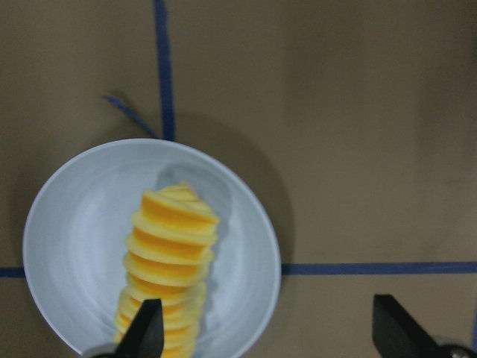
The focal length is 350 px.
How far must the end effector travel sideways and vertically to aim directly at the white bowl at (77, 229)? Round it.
Left 14 cm; up 0 cm
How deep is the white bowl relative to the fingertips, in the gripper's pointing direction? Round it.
12 cm
